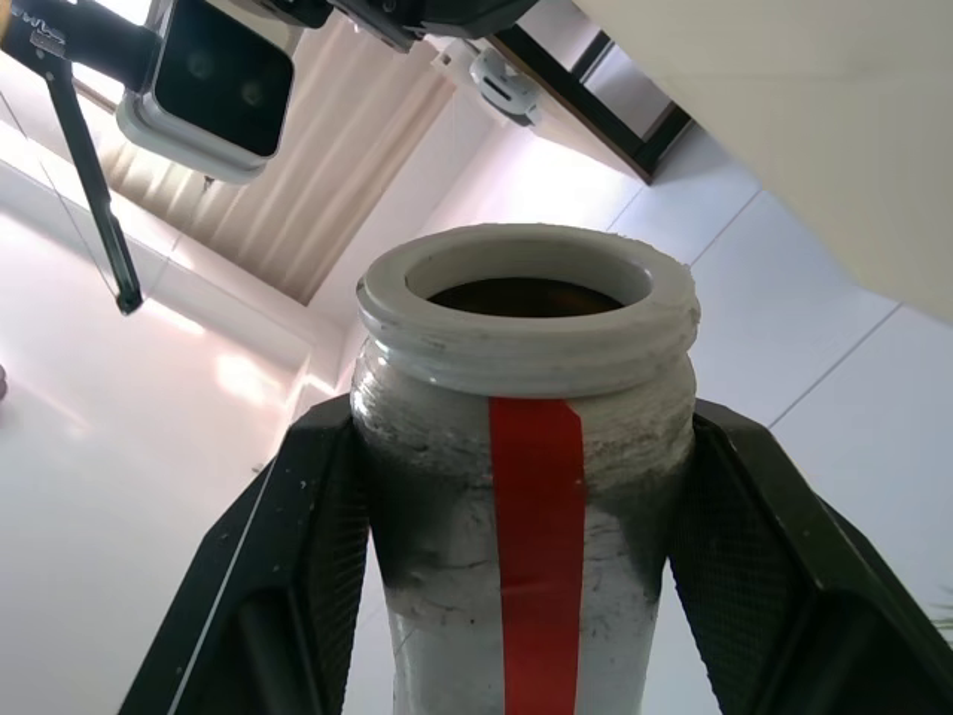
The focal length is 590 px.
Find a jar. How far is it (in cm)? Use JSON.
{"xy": [533, 326], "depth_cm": 6.3}
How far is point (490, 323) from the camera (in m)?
0.065
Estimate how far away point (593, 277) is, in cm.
8.3
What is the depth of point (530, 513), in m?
0.068
